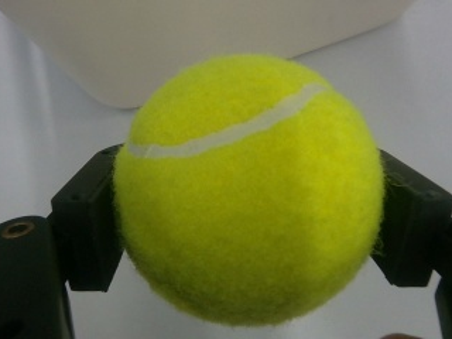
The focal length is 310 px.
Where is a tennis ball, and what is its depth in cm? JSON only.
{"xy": [247, 168], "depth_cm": 6.2}
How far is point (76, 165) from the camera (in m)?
0.22
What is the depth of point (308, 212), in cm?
6.1
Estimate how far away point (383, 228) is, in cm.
8.4
